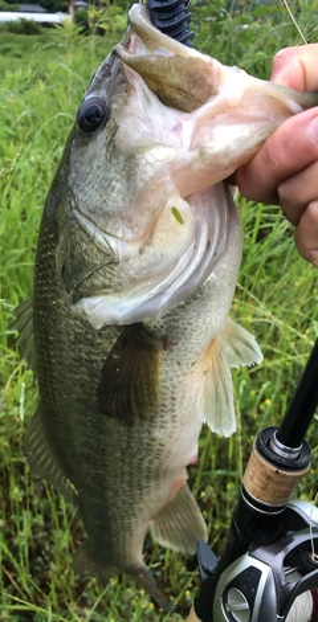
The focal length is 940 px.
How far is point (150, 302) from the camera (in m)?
0.424
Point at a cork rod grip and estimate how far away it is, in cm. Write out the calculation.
Position in the image: (269, 481)
Edges: (247, 469), (293, 491)
Size in pixels = √((293 - 247)² + (491 - 469)²) = 51 px
Actual size ≈ 2.4 cm
Depth = focal length · actual size / size in pixels = 940 · 2.4 / 51 = 44.2 cm
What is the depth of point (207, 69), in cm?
38.0
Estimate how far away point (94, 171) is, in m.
0.428
